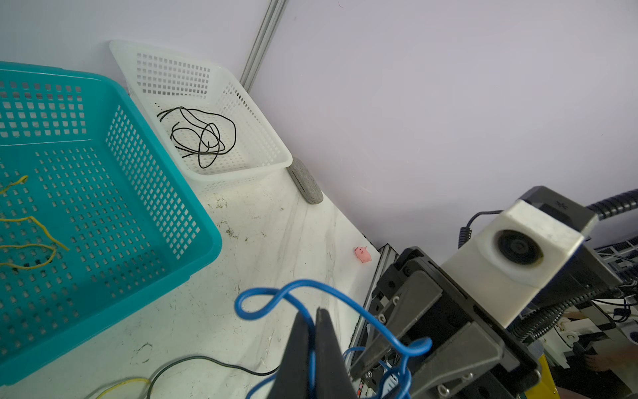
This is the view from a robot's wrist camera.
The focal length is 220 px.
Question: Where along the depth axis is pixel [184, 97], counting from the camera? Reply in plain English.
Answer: Pixel [184, 97] sits about 23.1 inches away.

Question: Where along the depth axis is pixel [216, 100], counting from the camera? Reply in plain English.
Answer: Pixel [216, 100] sits about 25.1 inches away.

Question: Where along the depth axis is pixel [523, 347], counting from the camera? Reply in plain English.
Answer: Pixel [523, 347] sits about 5.7 inches away.

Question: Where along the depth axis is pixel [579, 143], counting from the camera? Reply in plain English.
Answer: Pixel [579, 143] sits about 19.4 inches away.

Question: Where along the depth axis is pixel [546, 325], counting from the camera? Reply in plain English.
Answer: Pixel [546, 325] sits about 8.6 inches away.

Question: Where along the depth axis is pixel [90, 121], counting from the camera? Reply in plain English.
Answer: Pixel [90, 121] sits about 15.0 inches away.

